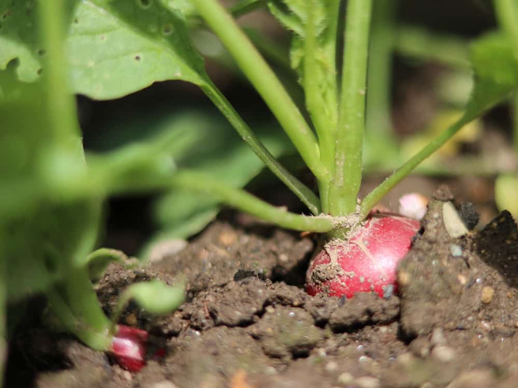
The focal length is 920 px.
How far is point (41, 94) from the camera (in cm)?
18.1
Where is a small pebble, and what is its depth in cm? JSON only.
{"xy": [167, 248], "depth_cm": 25.3}
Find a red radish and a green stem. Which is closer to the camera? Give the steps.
Red radish: at (363, 258), depth: about 22.1 cm
Green stem: at (251, 204), depth: about 19.6 cm
Compare the depths: 19.6 < 22.1
Answer: green stem
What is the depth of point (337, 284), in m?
0.219
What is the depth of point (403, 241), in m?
0.224
